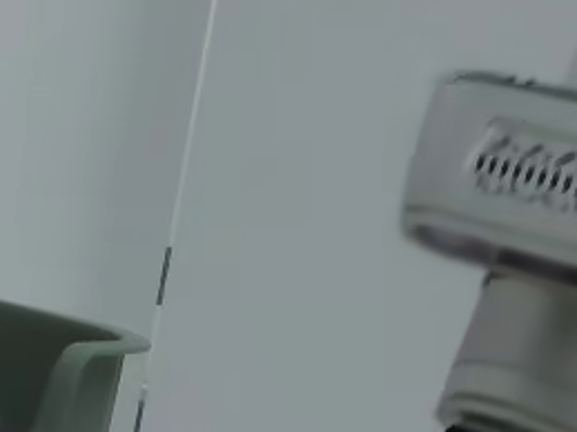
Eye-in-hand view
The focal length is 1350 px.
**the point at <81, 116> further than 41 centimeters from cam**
yes

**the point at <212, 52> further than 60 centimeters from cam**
yes

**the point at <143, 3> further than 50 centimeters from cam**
yes

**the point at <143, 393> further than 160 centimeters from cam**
no

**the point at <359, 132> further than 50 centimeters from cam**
yes

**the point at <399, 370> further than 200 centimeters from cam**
no

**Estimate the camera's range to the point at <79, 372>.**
39.1 centimeters

